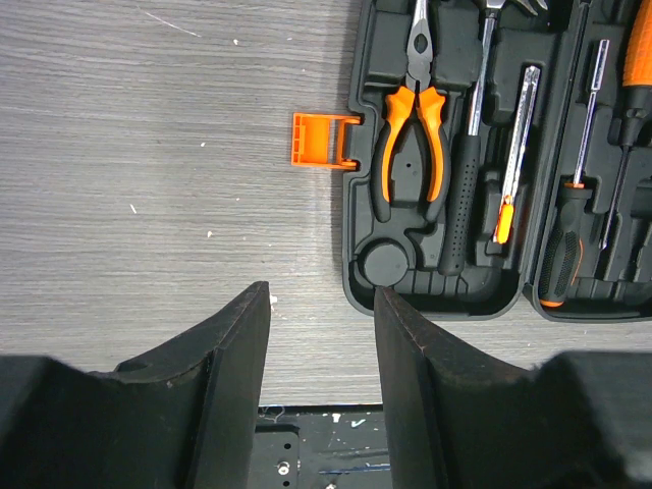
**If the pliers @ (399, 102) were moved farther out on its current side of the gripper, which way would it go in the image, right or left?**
Right

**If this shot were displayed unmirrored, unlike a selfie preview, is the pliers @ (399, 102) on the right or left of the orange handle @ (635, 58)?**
Left

